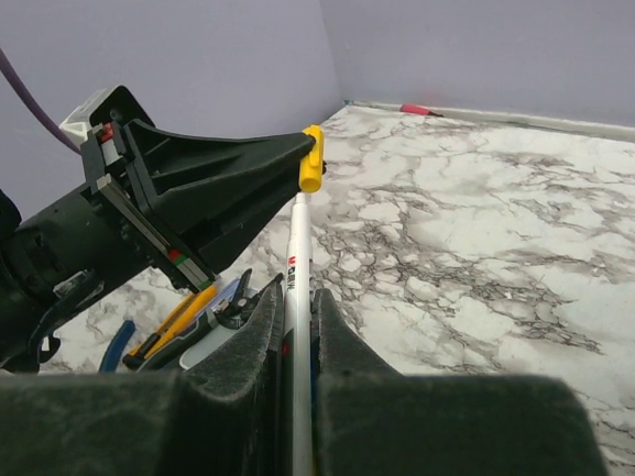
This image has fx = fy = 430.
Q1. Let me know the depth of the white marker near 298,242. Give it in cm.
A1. 16.1 centimeters

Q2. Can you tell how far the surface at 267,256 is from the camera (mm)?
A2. 551 millimeters

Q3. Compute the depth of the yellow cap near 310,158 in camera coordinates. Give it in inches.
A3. 8.1 inches

